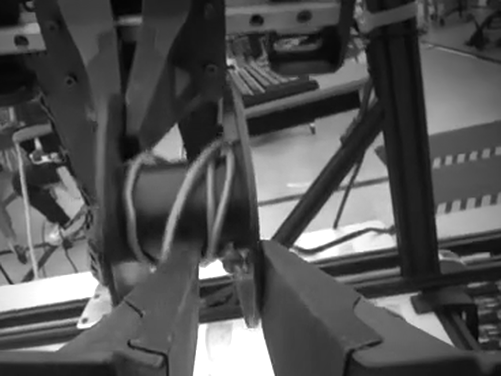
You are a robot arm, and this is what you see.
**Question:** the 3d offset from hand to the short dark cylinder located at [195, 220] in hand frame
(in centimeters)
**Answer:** Left: 0.9 centimeters, up: 0.9 centimeters and forward: 0.6 centimeters.

